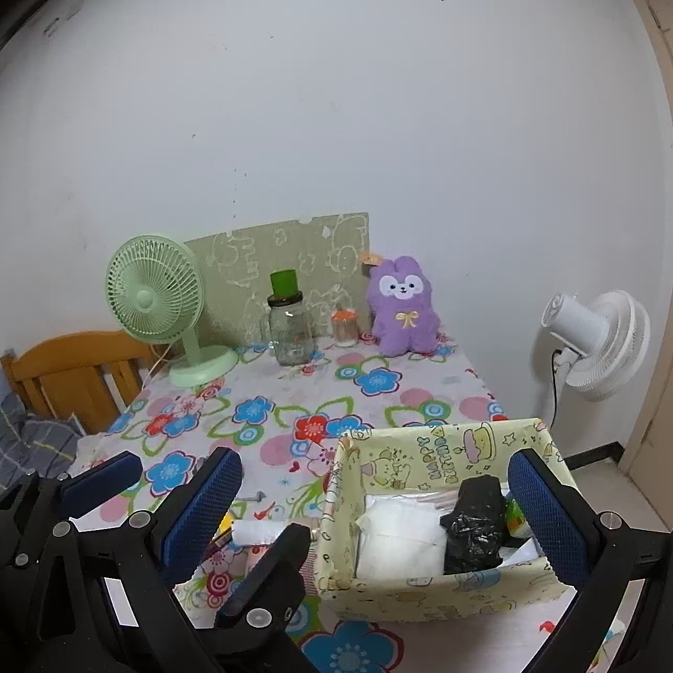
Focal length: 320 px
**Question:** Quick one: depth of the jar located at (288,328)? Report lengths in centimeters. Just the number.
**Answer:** 62.1

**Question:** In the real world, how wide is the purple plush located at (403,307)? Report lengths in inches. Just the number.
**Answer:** 5.2

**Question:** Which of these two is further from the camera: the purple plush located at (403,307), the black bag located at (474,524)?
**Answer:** purple plush

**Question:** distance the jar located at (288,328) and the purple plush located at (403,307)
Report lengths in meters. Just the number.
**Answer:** 0.233

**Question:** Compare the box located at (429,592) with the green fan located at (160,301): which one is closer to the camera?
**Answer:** box

